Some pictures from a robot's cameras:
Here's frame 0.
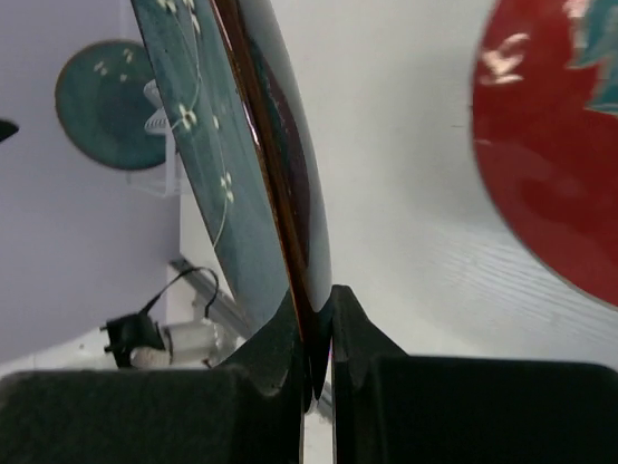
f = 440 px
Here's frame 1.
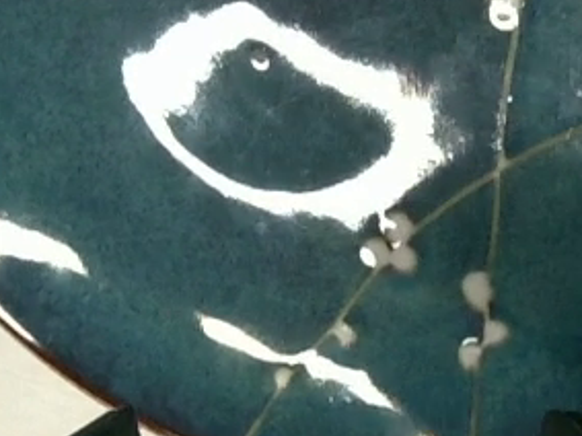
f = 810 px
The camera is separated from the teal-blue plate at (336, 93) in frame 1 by eighteen centimetres.
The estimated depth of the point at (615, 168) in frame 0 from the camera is twenty centimetres.
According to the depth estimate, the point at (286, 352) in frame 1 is nineteen centimetres from the camera.
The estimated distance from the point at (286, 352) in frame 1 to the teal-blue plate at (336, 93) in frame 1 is six centimetres.
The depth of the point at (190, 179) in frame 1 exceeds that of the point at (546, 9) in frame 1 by four centimetres.
